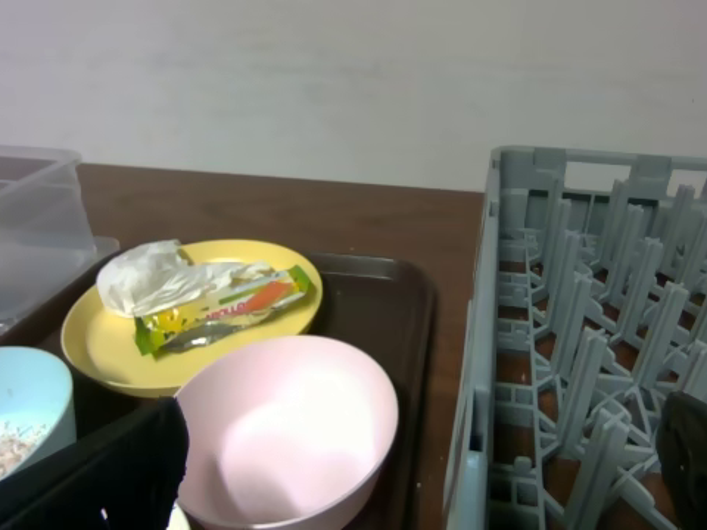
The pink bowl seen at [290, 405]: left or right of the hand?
left
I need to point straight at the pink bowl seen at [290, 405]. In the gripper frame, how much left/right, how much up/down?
left: 0.075 meters, then down: 0.128 meters
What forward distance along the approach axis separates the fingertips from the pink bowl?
0.155 meters
